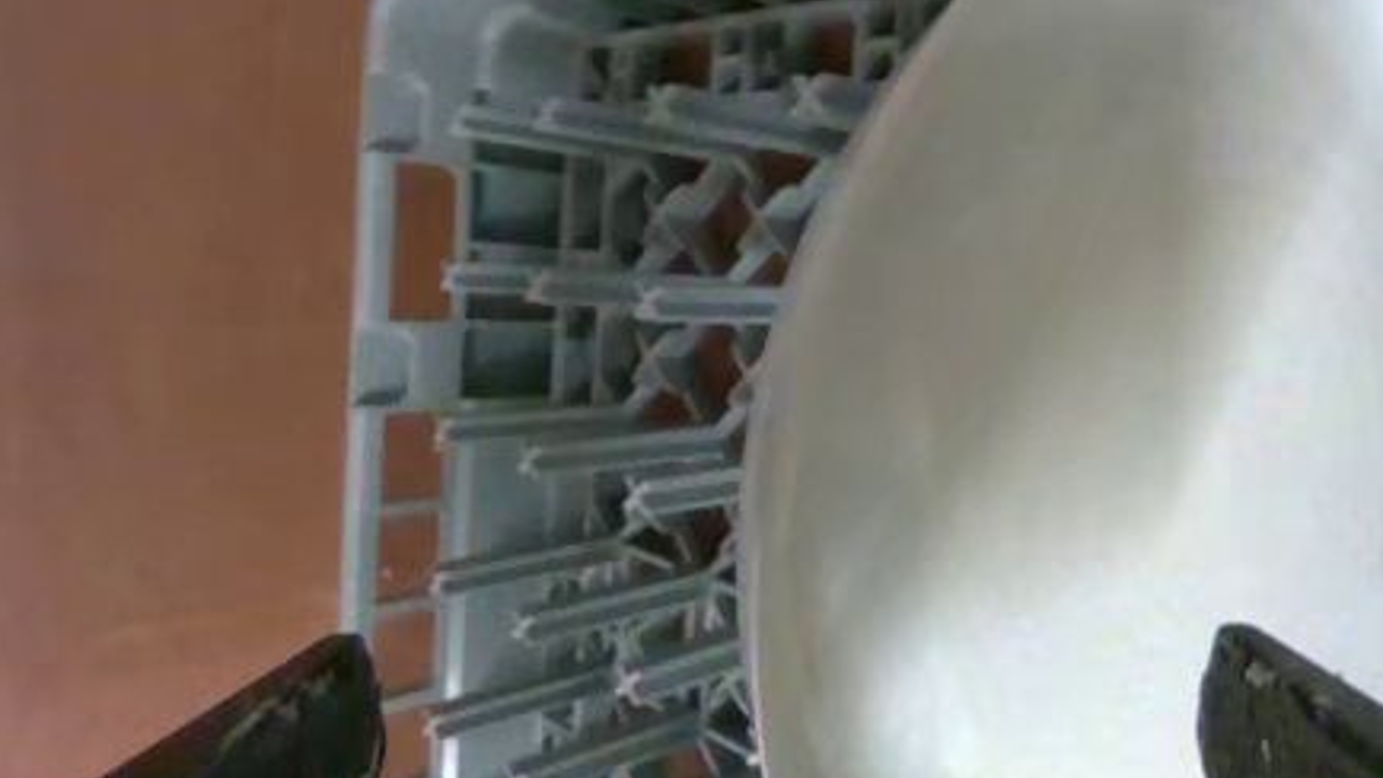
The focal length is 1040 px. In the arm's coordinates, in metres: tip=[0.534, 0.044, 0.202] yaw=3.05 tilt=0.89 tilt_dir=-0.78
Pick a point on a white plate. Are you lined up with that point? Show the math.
White plate: pixel (1202, 349)
Going straight down, the gripper lands at: (1212, 560)
Offset right in the image ≈ 0.001 m
Offset up in the image ≈ 0.034 m
Image right, in the arm's axes = (cos(yaw), sin(yaw)) = (cos(3.05), sin(3.05)) = (-0.996, 0.091)
Image up, in the arm's axes = (-sin(yaw), cos(yaw)) = (-0.091, -0.996)
Move = offset right × image right + offset up × image up = 0.001 × (-0.996, 0.091) + 0.034 × (-0.091, -0.996) = (-0.004, -0.034) m
Target = tip + move = (0.534, 0.044) + (-0.004, -0.034) = (0.530, 0.010) m
Distance to move = √((-0.004)² + (-0.034)²) = 0.034 m
Lined up (within 0.02 m)? 0.034 ≥ 0.02, so no
